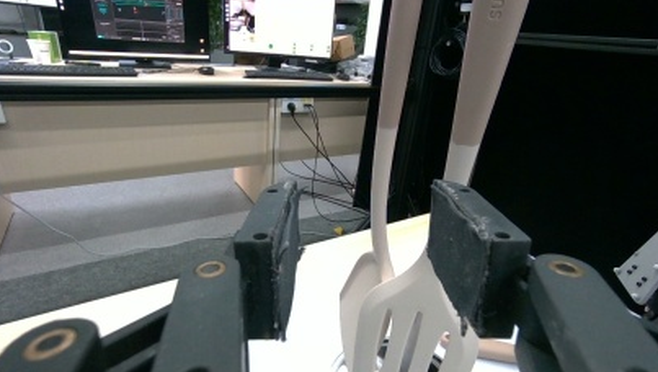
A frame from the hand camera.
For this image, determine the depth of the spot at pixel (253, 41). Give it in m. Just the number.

1.878

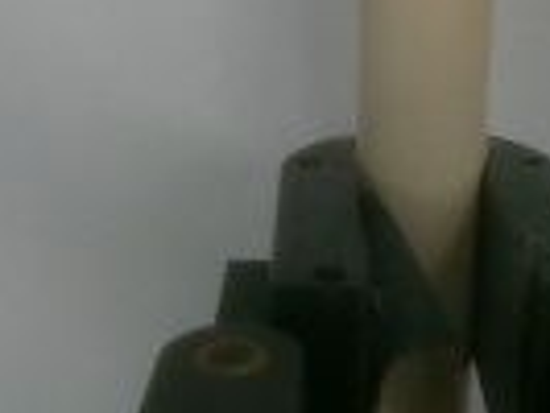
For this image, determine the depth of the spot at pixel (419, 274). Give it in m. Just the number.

0.091

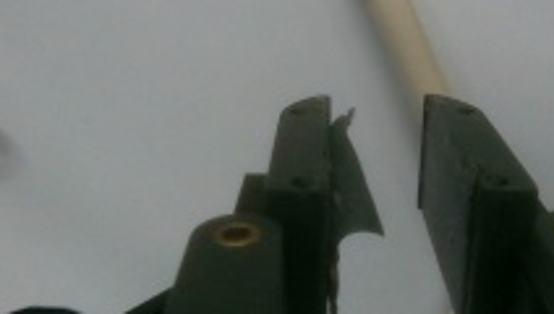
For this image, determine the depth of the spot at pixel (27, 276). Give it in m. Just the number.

0.199

